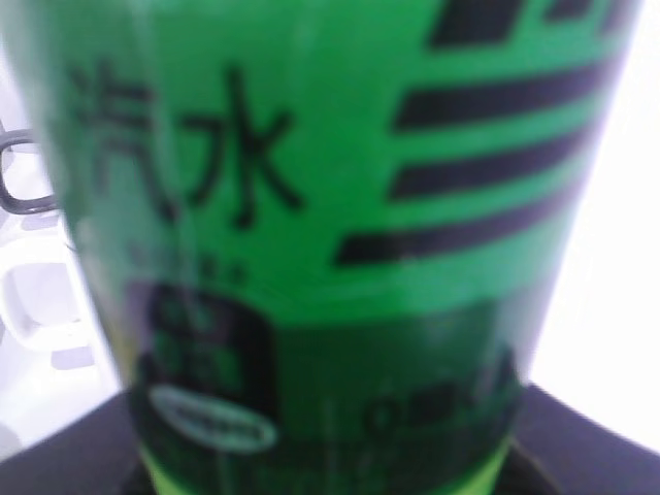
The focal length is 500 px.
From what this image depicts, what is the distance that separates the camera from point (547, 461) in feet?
0.197

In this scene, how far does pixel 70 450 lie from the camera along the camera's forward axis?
0.211ft

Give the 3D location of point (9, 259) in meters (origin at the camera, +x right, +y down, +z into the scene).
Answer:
(-0.120, 0.011, 0.190)

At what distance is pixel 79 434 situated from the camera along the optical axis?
69 millimetres

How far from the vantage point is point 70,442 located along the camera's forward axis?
0.066m

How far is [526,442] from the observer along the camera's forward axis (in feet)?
0.212

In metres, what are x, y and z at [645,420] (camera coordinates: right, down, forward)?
(0.133, 0.081, 0.216)

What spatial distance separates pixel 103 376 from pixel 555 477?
0.224 m

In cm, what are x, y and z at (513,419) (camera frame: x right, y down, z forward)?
(2.5, 2.7, 7.1)

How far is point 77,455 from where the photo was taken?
63 millimetres

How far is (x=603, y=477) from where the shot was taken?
56 millimetres

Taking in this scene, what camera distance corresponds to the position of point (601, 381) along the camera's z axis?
9.18 inches

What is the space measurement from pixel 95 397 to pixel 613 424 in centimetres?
22.4

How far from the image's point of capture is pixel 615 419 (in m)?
0.217

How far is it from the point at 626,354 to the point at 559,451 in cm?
21.8

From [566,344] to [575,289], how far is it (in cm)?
4.6
